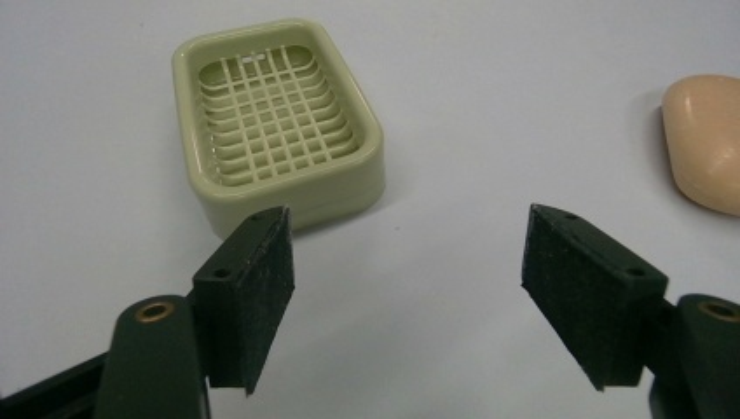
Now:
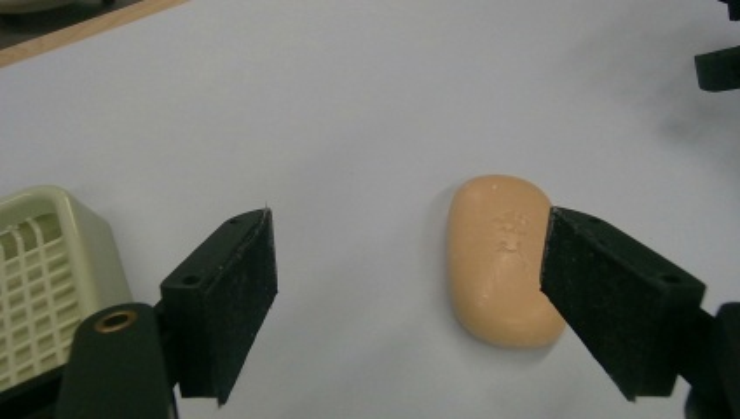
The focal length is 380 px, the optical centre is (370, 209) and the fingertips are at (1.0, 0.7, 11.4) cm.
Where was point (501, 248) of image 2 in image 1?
[731, 124]
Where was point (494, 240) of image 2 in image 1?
[722, 119]
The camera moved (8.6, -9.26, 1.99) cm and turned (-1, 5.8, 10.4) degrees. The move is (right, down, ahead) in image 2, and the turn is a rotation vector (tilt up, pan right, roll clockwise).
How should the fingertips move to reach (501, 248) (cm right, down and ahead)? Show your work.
Same point in image 1: (731, 124)
Lens distortion: small
With the camera's turn undone = (731, 124) rotated by (1, -5.8, -10.4) degrees = (646, 69)
Shift in y = 69 − 248 = -179 px
Pixels from centre = 69 − 209 = -140 px
Depth = (focal length × move down − pixels from centre × move ahead) / shift = (380 × (-9.26) − (-140) × 1.99) / (-179) = (-3518.8 − (-278.6)) / (-179) = -3240.2 / (-179) = 18.1 cm
Right of the camera = (x − centre x) × depth / focal length = (501 − 370) × 18.1 / 380 = 6.2 cm
Down from the camera = (y − centre y) × depth / focal length = (248 − 209) × 18.1 / 380 = 1.9 cm
Offset = (right, down, depth) − fingertips = (6.2, 1.9, 18.1) − (1.0, 0.7, 11.4) = (5.2, 1.2, 6.7) cm
Is that point where the fingertips would close? no
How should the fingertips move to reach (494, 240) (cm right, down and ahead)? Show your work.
Same point in image 1: (722, 119)
Lens distortion: small
With the camera's turn undone = (722, 119) rotated by (1, -5.8, -10.4) degrees = (638, 65)
Shift in y = 65 − 240 = -175 px
Pixels from centre = 65 − 209 = -144 px
Depth = (focal length × move down − pixels from centre × move ahead) / shift = (380 × (-9.26) − (-144) × 1.99) / (-175) = (-3518.8 − (-286.56)) / (-175) = -3232.24 / (-175) = 18.5 cm
Right of the camera = (x − centre x) × depth / focal length = (494 − 370) × 18.5 / 380 = 6.0 cm
Down from the camera = (y − centre y) × depth / focal length = (240 − 209) × 18.5 / 380 = 1.5 cm
Offset = (right, down, depth) − fingertips = (6.0, 1.5, 18.5) − (1.0, 0.7, 11.4) = (5.0, 0.8, 7.1) cm
Is that point where the fingertips would close? no
